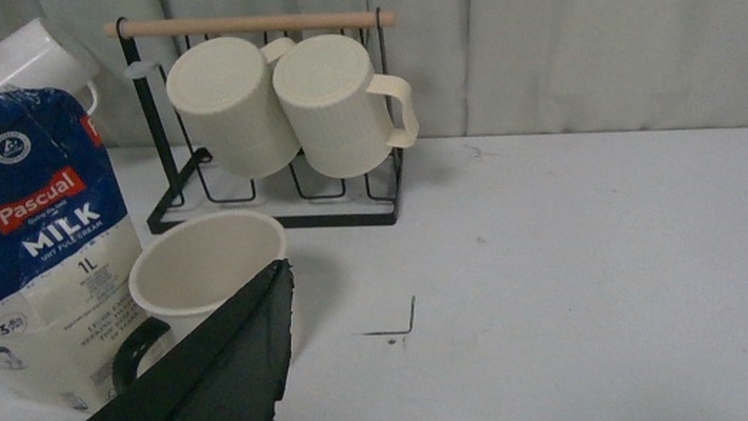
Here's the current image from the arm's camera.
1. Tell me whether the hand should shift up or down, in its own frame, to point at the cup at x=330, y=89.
down
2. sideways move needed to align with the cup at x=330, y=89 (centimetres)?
left: 10.0 centimetres
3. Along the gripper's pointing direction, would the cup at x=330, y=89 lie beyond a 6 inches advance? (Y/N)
Y
